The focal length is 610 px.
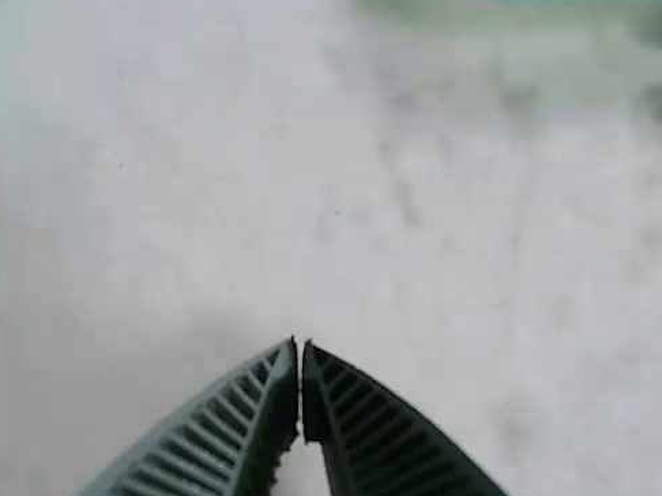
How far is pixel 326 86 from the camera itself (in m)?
0.19

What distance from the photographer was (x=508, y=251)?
16.5 centimetres

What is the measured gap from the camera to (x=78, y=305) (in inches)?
7.07

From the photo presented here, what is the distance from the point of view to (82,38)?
0.20 m

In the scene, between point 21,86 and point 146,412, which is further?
point 21,86

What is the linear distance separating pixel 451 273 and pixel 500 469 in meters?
0.05

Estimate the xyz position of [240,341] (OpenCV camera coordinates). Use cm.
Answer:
(-2.5, 2.6, 16.9)

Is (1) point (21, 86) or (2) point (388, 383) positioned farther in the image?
(1) point (21, 86)

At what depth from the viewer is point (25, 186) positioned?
0.633ft

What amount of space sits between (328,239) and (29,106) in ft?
0.36

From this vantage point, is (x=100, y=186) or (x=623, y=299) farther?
(x=100, y=186)

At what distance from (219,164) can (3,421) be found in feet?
0.31

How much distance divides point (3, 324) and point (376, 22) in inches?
5.65

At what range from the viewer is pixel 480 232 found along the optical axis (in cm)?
16.7

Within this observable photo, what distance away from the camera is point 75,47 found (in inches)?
8.03

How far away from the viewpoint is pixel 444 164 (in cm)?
17.4

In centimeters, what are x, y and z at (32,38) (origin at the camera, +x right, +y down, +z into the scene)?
(-10.0, -7.0, 20.7)

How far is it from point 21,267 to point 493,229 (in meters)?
0.14

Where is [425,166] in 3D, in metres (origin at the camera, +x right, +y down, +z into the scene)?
(0.027, -0.023, 0.175)

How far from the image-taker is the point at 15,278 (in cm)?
18.5
